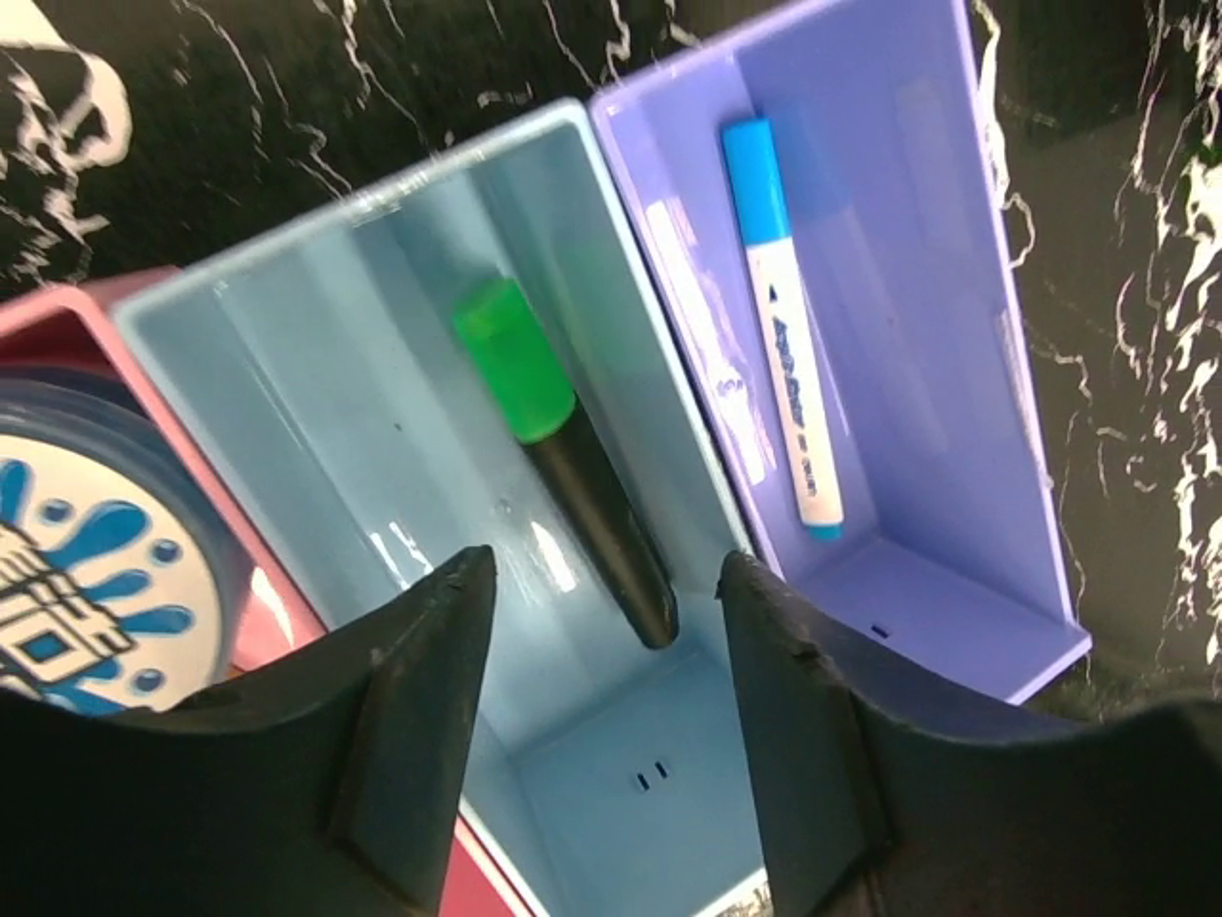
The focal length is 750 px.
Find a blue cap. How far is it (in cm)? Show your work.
Location: (758, 182)
Edge pixels: (743, 120), (767, 240)
Span in the image = sqrt((767 - 743)^2 + (240 - 120)^2) = 122 px
Actual span ≈ 3.0 cm
Depth = focal length * actual span / span in the image = 750 * 3.0 / 122 = 18.4 cm
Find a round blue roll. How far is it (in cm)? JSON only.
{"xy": [96, 554], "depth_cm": 10.5}
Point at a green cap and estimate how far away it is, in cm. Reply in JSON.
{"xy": [516, 360], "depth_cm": 17.5}
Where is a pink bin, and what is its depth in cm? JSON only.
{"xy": [58, 316], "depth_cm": 9.9}
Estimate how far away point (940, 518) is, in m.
0.217
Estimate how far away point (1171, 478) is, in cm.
30.3
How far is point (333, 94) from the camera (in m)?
0.164
